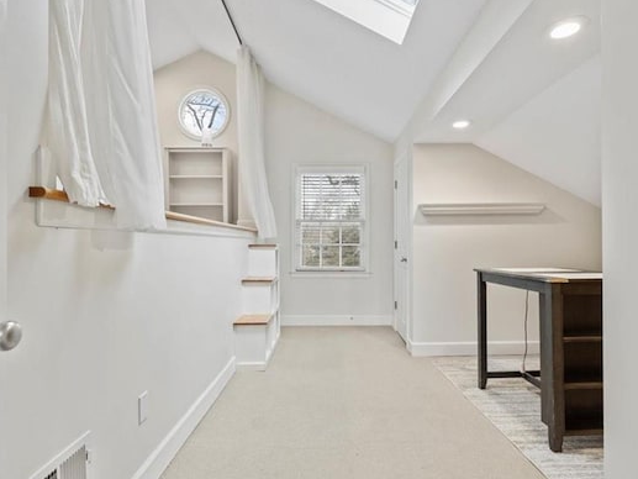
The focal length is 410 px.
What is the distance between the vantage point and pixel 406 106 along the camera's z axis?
3.47 metres

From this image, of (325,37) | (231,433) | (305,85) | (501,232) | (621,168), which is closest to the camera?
(621,168)

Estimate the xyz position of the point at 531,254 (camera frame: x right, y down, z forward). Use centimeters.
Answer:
(191, 14, 360)

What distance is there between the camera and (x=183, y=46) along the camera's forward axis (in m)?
4.94

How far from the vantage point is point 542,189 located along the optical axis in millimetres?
3578

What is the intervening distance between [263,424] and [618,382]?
1811mm

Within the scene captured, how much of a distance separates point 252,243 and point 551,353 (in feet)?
9.74

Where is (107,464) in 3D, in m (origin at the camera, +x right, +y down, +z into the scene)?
(-0.69, 0.74, 1.36)

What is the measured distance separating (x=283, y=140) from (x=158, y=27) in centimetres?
176

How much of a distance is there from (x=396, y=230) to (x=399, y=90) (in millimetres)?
1843

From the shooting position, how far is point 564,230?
356 centimetres

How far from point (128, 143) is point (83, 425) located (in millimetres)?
853

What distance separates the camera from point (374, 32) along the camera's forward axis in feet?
8.45

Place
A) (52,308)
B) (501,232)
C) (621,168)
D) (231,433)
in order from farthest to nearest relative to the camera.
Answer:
1. (501,232)
2. (231,433)
3. (52,308)
4. (621,168)

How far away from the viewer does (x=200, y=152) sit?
499 centimetres

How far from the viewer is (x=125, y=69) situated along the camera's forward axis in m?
1.28

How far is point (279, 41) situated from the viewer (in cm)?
363

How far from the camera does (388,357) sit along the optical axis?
3580mm

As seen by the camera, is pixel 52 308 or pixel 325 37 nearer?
pixel 52 308

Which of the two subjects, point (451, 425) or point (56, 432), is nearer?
point (56, 432)

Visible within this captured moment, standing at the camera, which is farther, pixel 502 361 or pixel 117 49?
pixel 502 361

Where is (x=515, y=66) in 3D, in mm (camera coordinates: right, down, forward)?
(1003, -885, 2038)

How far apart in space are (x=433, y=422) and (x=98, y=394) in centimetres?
171
